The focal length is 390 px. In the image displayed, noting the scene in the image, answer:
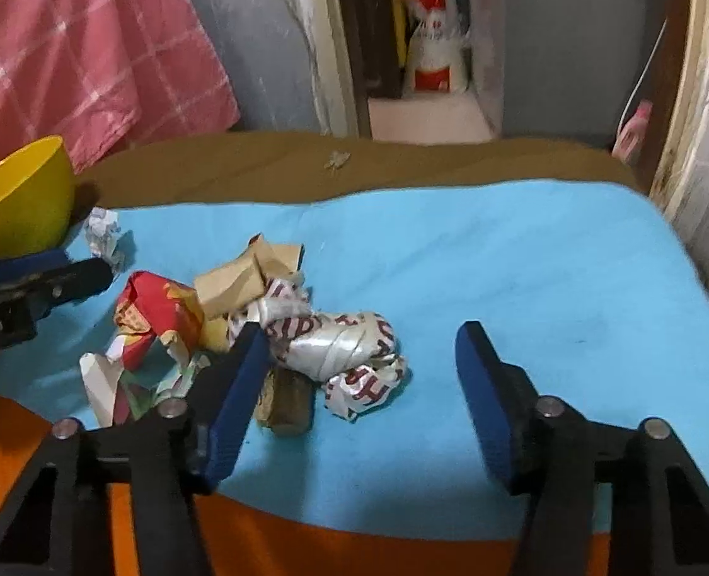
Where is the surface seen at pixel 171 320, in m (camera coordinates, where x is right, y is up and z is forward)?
(-0.068, -0.014, 0.133)

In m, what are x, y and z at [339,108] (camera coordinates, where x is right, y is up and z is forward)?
(-0.028, 0.324, 0.647)

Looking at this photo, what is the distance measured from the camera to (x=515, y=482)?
66 mm

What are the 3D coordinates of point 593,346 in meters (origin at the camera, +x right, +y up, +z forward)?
(0.074, -0.021, 0.104)

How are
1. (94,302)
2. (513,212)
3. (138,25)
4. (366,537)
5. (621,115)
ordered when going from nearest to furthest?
(366,537)
(513,212)
(94,302)
(138,25)
(621,115)

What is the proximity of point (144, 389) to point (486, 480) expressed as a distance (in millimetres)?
136

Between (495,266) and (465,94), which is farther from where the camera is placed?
(465,94)

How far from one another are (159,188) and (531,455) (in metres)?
0.256

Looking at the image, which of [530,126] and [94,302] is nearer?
[94,302]

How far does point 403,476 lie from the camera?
105 millimetres

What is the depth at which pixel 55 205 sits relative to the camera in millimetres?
211

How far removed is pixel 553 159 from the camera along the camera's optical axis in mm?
170

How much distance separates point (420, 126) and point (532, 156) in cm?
117.0

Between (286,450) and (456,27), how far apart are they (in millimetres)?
1534

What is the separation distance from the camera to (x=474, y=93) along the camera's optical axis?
126.8 centimetres

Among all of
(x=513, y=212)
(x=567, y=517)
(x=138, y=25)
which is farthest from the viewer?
(x=138, y=25)

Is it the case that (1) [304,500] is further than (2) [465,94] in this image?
No

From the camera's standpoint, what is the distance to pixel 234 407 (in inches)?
3.38

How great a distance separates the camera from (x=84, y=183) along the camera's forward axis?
0.282 metres

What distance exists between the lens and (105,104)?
1.187ft

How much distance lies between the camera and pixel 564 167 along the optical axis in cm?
16.5

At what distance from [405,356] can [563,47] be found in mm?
1001

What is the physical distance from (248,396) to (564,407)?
0.252ft
